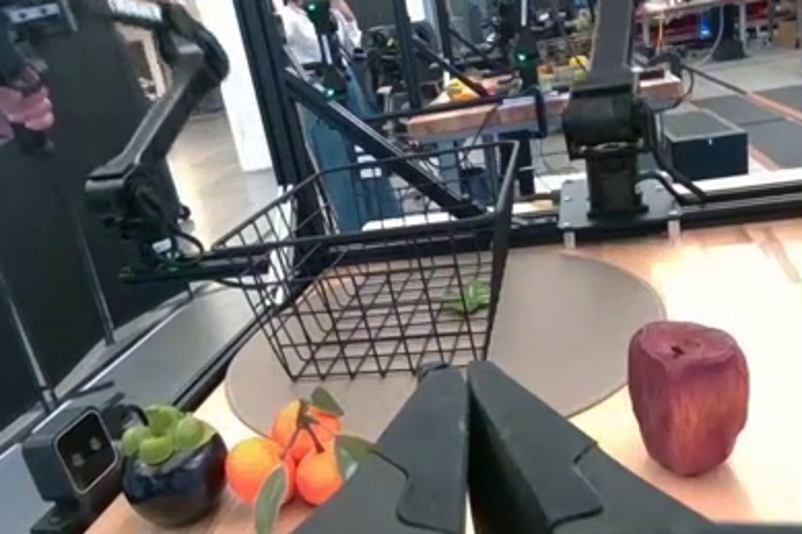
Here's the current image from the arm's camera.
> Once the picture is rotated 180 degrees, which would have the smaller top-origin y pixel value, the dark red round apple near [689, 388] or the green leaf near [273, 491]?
The green leaf.
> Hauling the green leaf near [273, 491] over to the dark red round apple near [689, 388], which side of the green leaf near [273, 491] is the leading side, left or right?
Right.
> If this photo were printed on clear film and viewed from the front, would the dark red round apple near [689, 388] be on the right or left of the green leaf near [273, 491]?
Right.
